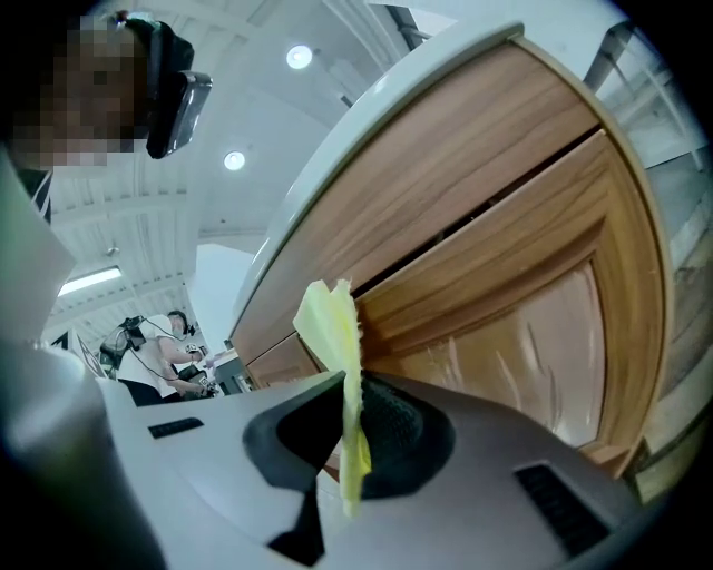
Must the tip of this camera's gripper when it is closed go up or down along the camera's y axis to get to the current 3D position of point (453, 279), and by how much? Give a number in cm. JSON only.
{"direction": "up", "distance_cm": 5.7}

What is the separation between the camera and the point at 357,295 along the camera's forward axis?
117mm

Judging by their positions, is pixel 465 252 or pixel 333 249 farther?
pixel 333 249

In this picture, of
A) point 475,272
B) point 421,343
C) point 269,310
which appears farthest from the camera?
point 269,310

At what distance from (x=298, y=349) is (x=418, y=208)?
0.171m

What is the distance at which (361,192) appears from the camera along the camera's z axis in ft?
0.310

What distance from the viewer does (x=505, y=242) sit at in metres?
0.063

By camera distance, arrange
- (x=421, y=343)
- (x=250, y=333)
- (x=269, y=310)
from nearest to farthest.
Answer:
(x=421, y=343) → (x=269, y=310) → (x=250, y=333)

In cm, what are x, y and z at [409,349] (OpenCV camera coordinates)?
(3.7, 4.2, 10.8)

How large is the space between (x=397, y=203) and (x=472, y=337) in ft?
0.295

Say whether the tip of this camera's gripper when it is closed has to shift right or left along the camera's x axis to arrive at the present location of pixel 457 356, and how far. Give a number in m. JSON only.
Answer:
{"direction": "right", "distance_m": 0.072}

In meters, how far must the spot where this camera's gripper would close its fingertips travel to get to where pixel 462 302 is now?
0.083

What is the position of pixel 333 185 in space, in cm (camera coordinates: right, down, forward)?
(-1.4, -7.0, 10.3)

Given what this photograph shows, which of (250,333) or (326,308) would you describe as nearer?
(326,308)

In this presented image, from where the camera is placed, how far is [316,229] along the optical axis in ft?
0.392

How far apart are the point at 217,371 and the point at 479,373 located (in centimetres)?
116.3

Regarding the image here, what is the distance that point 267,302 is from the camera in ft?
0.604

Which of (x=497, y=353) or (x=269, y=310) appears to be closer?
(x=497, y=353)

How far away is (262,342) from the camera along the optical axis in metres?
0.226

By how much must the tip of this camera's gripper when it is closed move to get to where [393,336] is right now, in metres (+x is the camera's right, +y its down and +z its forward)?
(0.033, -0.020, 0.002)

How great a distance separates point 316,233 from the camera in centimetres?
12.0

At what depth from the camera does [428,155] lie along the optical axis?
0.070m

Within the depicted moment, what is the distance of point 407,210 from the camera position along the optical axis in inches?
3.31

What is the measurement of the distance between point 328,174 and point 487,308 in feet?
0.413

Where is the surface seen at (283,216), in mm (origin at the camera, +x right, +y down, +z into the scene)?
(-61, -61, 130)

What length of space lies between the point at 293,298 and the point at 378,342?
0.089 m

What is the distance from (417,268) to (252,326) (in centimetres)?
25.0
